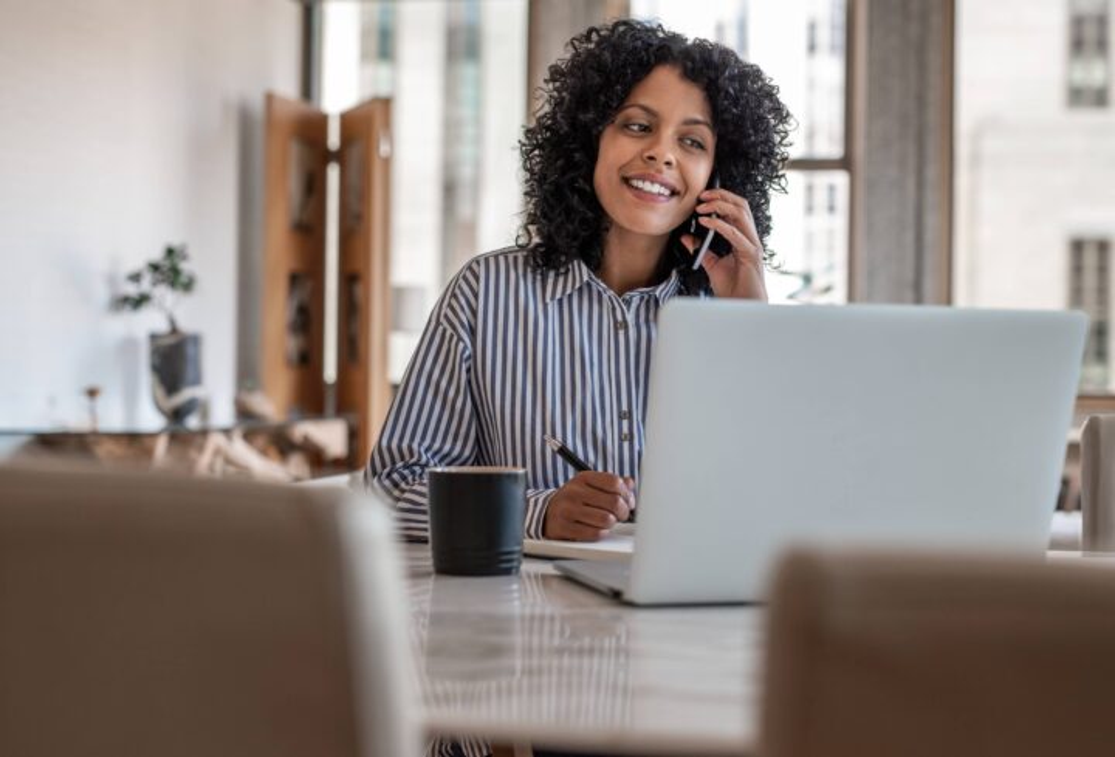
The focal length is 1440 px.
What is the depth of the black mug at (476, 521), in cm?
137.3
